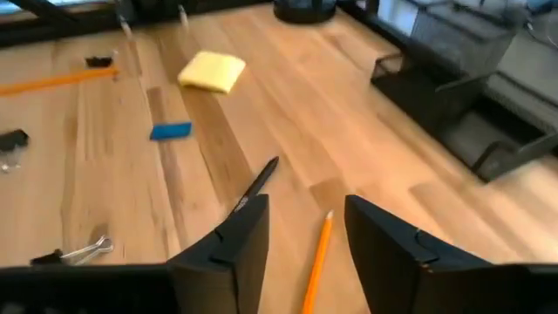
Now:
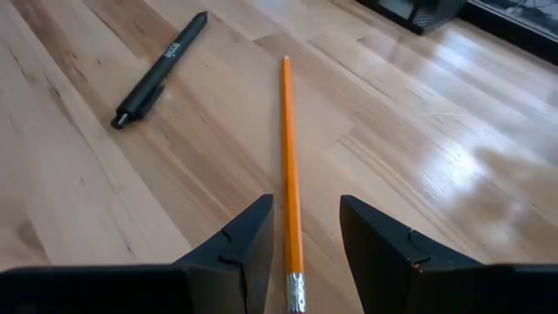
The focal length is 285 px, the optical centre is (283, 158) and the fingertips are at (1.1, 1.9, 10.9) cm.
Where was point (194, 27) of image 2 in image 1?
[264, 177]
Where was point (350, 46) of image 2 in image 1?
[399, 197]
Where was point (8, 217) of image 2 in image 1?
out of view
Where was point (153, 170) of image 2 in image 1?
out of view
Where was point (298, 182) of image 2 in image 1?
out of view
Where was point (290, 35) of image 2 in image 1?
[343, 180]
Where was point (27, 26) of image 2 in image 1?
[162, 170]
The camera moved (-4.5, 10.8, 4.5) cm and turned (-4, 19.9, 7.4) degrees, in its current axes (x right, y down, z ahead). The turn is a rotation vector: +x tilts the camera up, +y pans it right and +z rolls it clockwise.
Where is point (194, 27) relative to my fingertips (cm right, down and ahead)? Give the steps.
Same point in image 1: (264, 177)
Lens distortion: small
With the camera's turn undone = (264, 177) rotated by (4, -19.9, -7.4) degrees = (160, 167)
Shift in y = 167 - 27 = 140 px
Pixels from centre = 167 - 158 = 9 px
Depth = (focal length · move down - pixels from centre · move ahead) / shift = (285 · 10.8 - 9 · 4.5) / 140 = (3078 - 40.5) / 140 = 3037.5 / 140 = 21.7 cm
Right of the camera = (x - centre x) · depth / focal length = (194 - 283) · 21.7 / 285 = -6.8 cm
Down from the camera = (y - centre y) · depth / focal length = (27 - 158) · 21.7 / 285 = -10.0 cm
Offset = (right, down, depth) - fingertips = (-6.8, -10.0, 21.7) - (1.1, 1.9, 10.9) = (-7.9, -11.9, 10.8) cm
Between the fingers? no
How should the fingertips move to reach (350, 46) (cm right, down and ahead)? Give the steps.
Same point in image 1: (399, 197)
Lens distortion: small
With the camera's turn undone = (399, 197) rotated by (4, -19.9, -7.4) degrees = (296, 167)
Shift in y = 167 - 46 = 121 px
Pixels from centre = 167 - 158 = 9 px
Depth = (focal length · move down - pixels from centre · move ahead) / shift = (285 · 10.8 - 9 · 4.5) / 121 = (3078 - 40.5) / 121 = 3037.5 / 121 = 25.1 cm
Right of the camera = (x - centre x) · depth / focal length = (350 - 283) · 25.1 / 285 = 5.9 cm
Down from the camera = (y - centre y) · depth / focal length = (46 - 158) · 25.1 / 285 = -9.9 cm
Offset = (right, down, depth) - fingertips = (5.9, -9.9, 25.1) - (1.1, 1.9, 10.9) = (4.8, -11.8, 14.2) cm
Between the fingers? no
